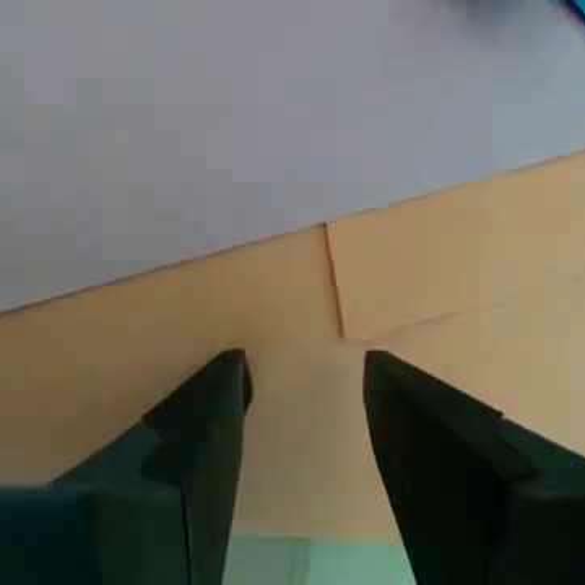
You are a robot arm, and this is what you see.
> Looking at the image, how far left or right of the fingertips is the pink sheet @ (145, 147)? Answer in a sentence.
Taken left-right from the claw, the pink sheet @ (145, 147) is located 0.032 m left.
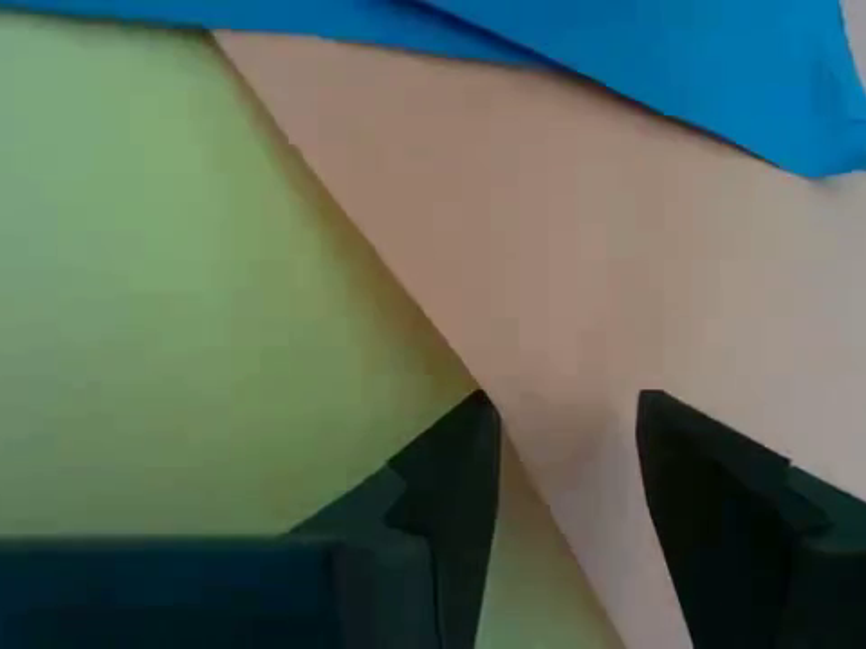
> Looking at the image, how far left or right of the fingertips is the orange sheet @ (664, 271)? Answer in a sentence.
Taken left-right from the claw, the orange sheet @ (664, 271) is located 0.027 m right.
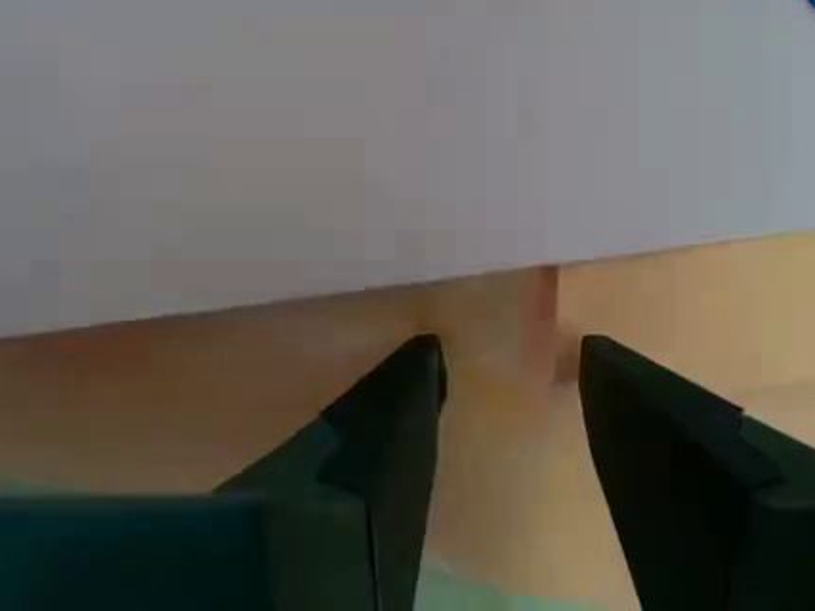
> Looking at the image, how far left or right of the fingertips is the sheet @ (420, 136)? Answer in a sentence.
Taken left-right from the claw, the sheet @ (420, 136) is located 0.016 m left.
